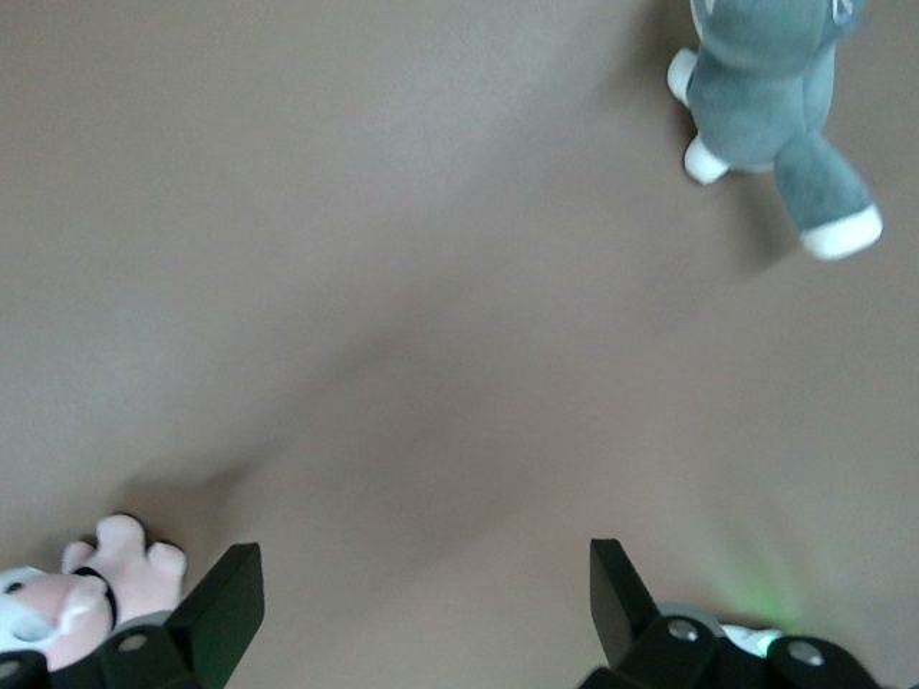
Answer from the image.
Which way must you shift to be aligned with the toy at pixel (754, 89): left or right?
right

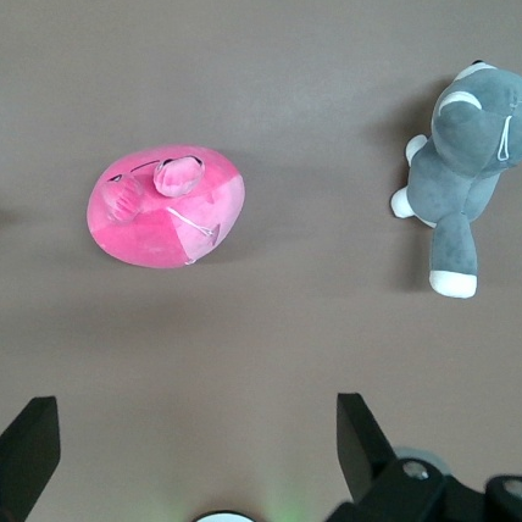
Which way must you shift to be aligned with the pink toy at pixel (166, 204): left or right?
left

